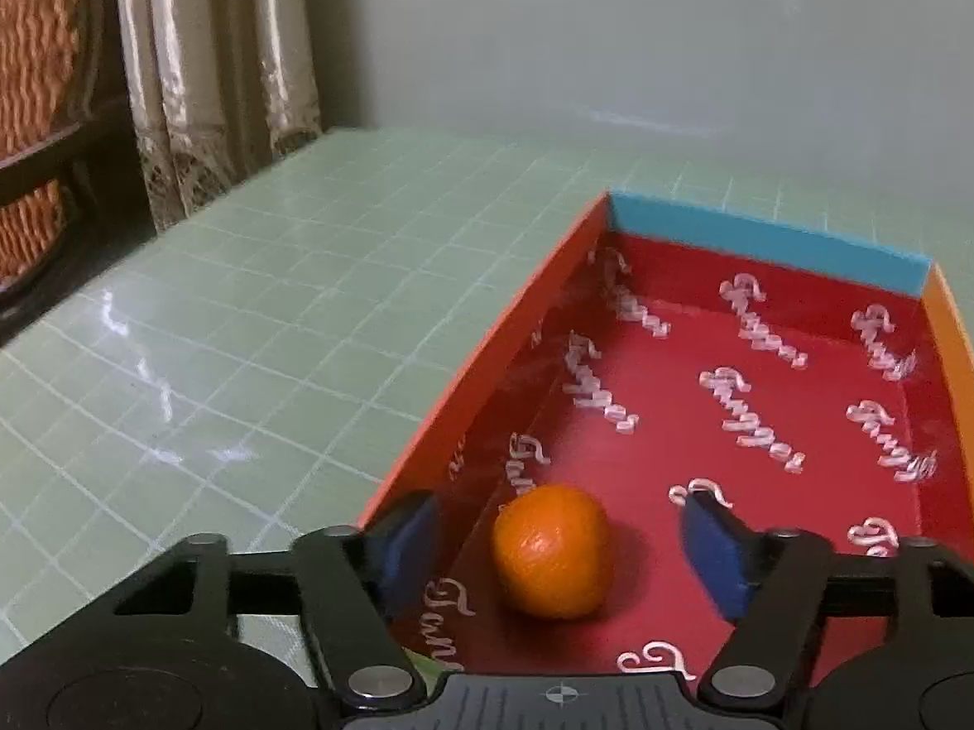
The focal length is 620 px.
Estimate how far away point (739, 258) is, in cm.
28.2
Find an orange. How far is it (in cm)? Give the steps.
Position in the image: (551, 539)
Edge pixels: (492, 551), (610, 551)
Span in pixels = 610 - 492 = 118 px
Real span ≈ 3.2 cm
Depth = focal length * real span / span in pixels = 620 * 3.2 / 118 = 16.8 cm
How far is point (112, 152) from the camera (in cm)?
54.1
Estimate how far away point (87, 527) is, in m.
0.182
